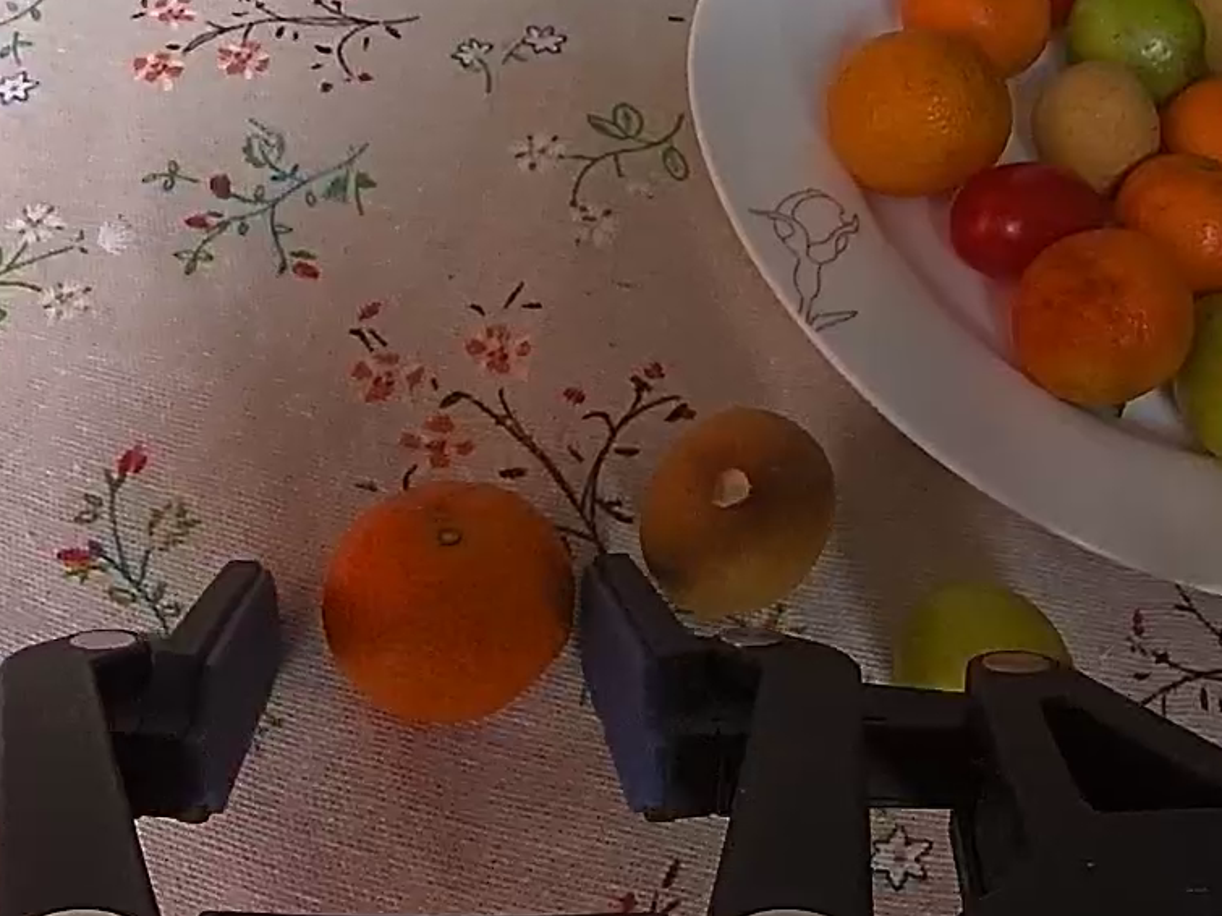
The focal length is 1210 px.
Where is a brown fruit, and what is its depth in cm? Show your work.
Location: (737, 504)
Endpoints: (737, 408), (737, 614)
Size in pixels = 614 − 408 = 206 px
True size ≈ 2.8 cm
Distance = focal length × true size / size in pixels = 1210 × 2.8 / 206 = 16.4 cm
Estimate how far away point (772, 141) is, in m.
0.21
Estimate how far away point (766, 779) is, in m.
0.08
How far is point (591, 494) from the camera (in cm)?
18.2
